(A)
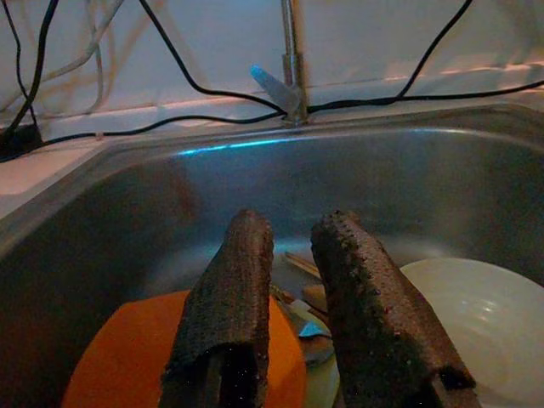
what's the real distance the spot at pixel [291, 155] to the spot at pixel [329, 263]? 35.2 cm
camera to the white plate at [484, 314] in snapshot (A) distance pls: 31.3 cm
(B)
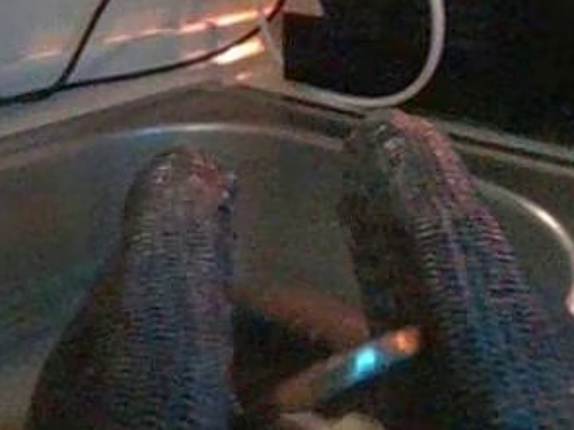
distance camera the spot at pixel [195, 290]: 7.1 cm
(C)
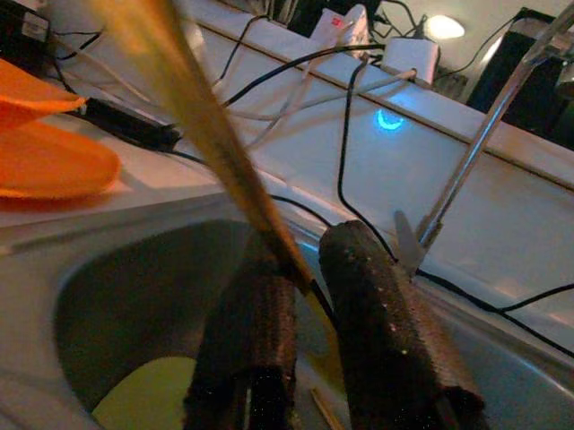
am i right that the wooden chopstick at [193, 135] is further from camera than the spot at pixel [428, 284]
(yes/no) no
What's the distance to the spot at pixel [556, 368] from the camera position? 41.5 cm
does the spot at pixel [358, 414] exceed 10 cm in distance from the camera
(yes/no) no
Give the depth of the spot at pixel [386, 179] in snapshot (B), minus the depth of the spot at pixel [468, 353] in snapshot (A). -20.7 cm
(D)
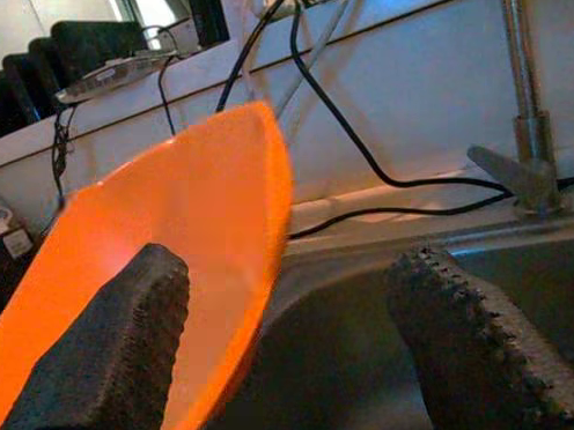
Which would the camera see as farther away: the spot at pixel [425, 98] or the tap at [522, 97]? the spot at pixel [425, 98]
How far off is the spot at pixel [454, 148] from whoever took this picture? 47.2 cm
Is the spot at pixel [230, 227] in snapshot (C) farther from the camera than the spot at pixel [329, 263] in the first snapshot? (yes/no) yes
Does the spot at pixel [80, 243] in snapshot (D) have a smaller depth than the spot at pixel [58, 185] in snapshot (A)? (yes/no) yes
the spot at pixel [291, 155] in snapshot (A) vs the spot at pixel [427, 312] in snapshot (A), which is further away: the spot at pixel [291, 155] in snapshot (A)
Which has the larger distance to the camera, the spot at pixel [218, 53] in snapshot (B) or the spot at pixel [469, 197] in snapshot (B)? the spot at pixel [218, 53] in snapshot (B)
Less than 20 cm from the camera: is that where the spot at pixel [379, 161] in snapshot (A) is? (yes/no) no
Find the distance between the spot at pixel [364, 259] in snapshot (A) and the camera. 7.4 cm
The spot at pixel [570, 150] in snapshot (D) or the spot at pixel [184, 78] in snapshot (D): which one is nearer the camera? the spot at pixel [570, 150] in snapshot (D)
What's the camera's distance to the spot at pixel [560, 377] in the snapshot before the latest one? 39.9 cm
